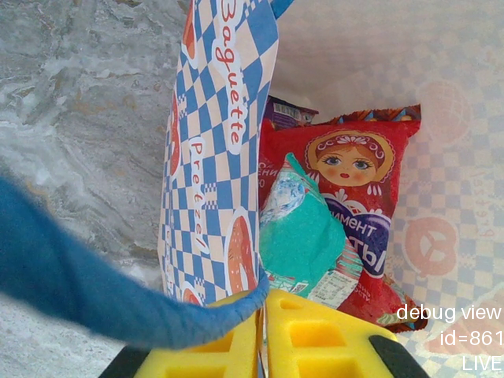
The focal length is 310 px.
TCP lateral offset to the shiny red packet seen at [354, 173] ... right by 73 mm
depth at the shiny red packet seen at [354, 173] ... 238 mm
